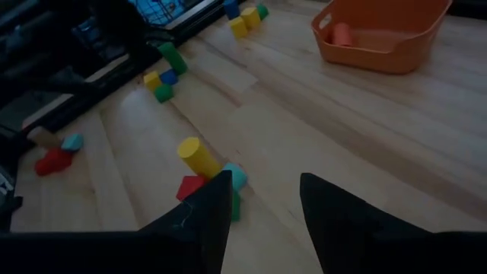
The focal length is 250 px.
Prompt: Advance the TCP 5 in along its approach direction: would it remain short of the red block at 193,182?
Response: yes

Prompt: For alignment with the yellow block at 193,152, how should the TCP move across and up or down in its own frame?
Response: The gripper should go 2.8 in to the left and 2.2 in down.

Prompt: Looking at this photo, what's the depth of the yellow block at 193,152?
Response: Looks like 11.0 in.

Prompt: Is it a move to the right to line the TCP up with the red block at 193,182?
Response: no

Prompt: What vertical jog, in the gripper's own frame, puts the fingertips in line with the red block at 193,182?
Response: Moving 3.7 in down aligns it.

